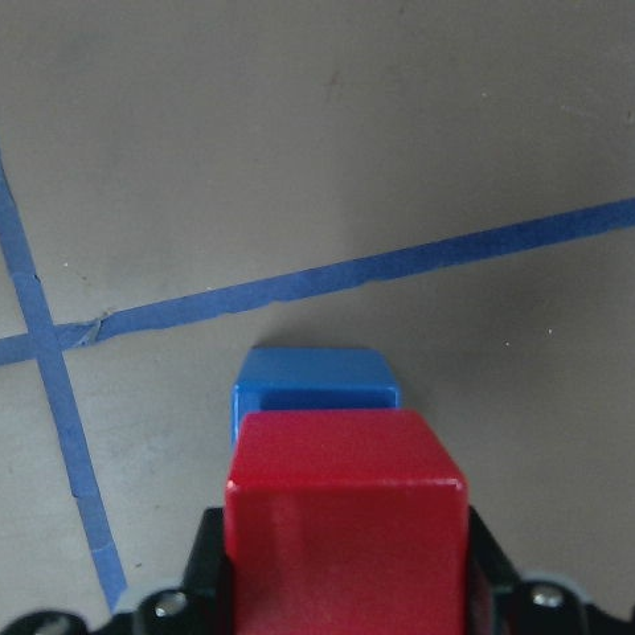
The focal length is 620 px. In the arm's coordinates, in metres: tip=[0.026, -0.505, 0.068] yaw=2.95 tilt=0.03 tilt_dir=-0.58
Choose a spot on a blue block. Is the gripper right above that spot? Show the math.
Blue block: at (279, 377)
Spot straight below the gripper: (337, 539)
Gap right in the image ≈ -0.016 m
Gap up in the image ≈ 0.037 m
Image right, in the arm's axes = (cos(yaw), sin(yaw)) = (cos(2.95), sin(2.95)) = (-0.982, 0.190)
Image up, in the arm's axes = (-sin(yaw), cos(yaw)) = (-0.190, -0.982)
Move = gap right × image right + gap up × image up = -0.016 × (-0.982, 0.190) + 0.037 × (-0.190, -0.982) = (0.009, -0.039) m
New position = tip + move = (0.026, -0.505) + (0.009, -0.039) = (0.035, -0.544) m
Length of the move = √(0.009² + (-0.039)²) = 0.040 m
Lined up (within 0.02 m)? 0.040 ≥ 0.02, so no
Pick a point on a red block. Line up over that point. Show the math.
Red block: at (347, 508)
Spot straight below the gripper: (337, 539)
Gap right in the image ≈ 0.001 m
Gap up in the image ≈ 0.021 m
Image right, in the arm's axes = (cos(yaw), sin(yaw)) = (cos(2.95), sin(2.95)) = (-0.982, 0.190)
Image up, in the arm's axes = (-sin(yaw), cos(yaw)) = (-0.190, -0.982)
Move = gap right × image right + gap up × image up = 0.001 × (-0.982, 0.190) + 0.021 × (-0.190, -0.982) = (-0.005, -0.020) m
New position = tip + move = (0.026, -0.505) + (-0.005, -0.020) = (0.021, -0.525) m
Length of the move = √((-0.005)² + (-0.020)²) = 0.021 m
Lined up to begin with (within 0.02 m)? 0.021 ≥ 0.02, so no
